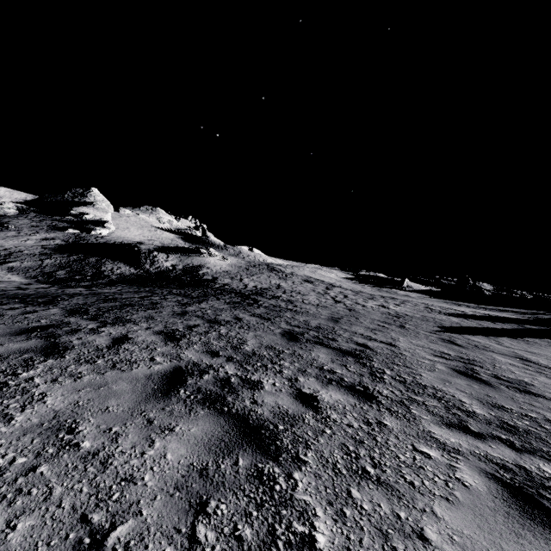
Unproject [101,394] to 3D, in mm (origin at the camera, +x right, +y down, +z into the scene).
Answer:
(-2121, 1451, 3352)

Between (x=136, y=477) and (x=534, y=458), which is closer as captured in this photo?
(x=136, y=477)

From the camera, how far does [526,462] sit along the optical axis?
2910mm

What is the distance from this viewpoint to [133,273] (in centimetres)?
2889

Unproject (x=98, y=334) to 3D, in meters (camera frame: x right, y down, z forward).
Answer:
(-3.80, 1.27, 5.92)

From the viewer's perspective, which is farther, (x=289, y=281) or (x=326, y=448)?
(x=289, y=281)

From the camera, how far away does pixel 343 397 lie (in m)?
4.05

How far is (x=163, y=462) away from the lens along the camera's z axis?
2.30 meters

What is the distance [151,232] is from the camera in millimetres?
68625

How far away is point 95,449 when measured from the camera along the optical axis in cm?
238

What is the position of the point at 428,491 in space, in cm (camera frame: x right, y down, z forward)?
(125, 177, 226)

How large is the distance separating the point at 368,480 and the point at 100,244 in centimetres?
5187

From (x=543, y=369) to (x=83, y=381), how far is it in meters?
10.2

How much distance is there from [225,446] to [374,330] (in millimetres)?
8475

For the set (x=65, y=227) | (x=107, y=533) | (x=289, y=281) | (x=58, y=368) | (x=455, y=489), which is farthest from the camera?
(x=65, y=227)

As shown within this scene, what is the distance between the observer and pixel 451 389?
486 cm

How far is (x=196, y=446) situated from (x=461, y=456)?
2699mm

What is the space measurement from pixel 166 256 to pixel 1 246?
1778 centimetres

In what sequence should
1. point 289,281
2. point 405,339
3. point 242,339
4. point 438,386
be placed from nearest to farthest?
point 438,386
point 242,339
point 405,339
point 289,281

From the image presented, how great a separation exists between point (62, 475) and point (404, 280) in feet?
207

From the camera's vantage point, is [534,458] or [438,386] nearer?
[534,458]

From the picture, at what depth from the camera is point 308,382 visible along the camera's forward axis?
4477 mm

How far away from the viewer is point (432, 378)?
211 inches
